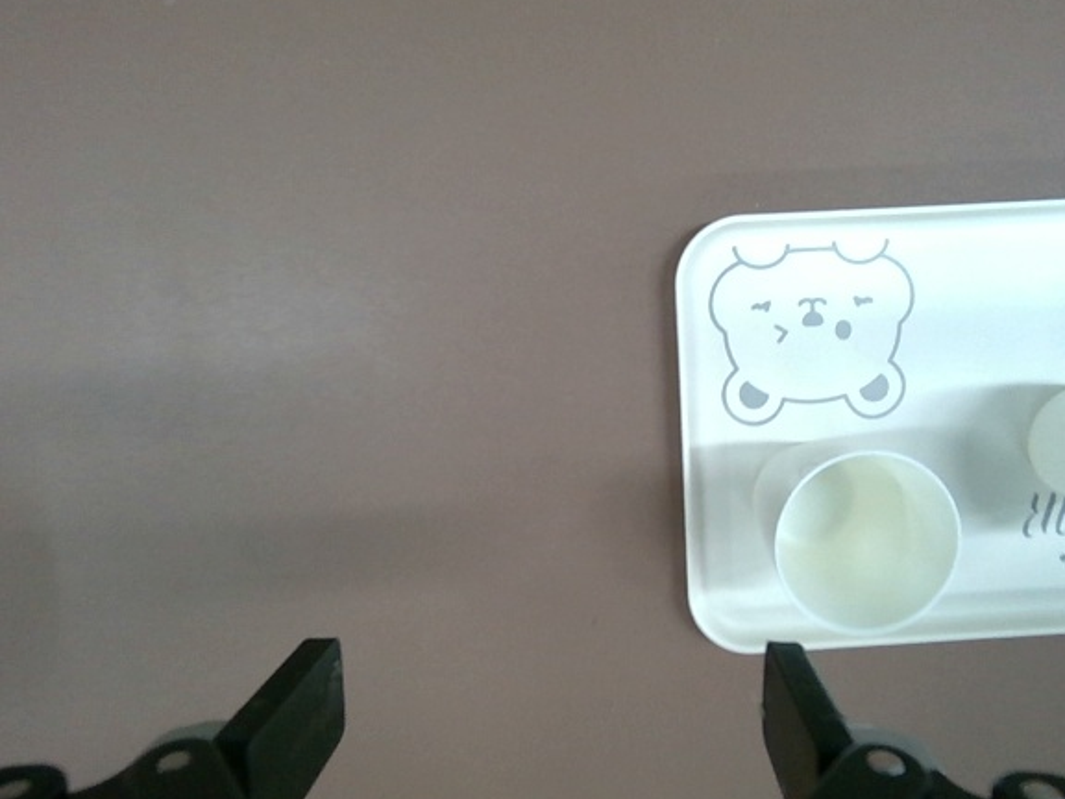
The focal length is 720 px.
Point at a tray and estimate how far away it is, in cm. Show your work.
Position in the image: (1036, 289)
Edges: (925, 208), (947, 640)
Apparent span = sqrt((947 - 925)^2 + (640 - 208)^2) = 433 px
Physical span ≈ 22.4 cm
Distance from the camera = focal length * physical span / apparent span = 720 * 22.4 / 433 = 37.2 cm
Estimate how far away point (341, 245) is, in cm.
35.7
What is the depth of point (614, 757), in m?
0.387
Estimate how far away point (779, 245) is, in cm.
35.6
